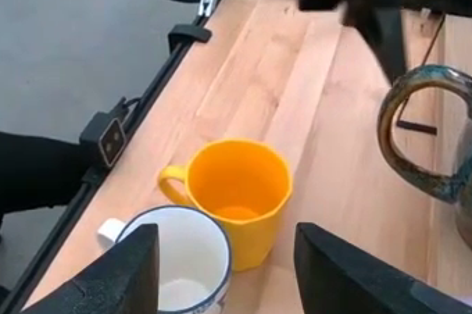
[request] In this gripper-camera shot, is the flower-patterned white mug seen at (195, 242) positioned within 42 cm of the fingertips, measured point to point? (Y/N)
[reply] Y
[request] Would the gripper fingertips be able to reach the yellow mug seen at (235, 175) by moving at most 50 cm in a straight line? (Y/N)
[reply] Y
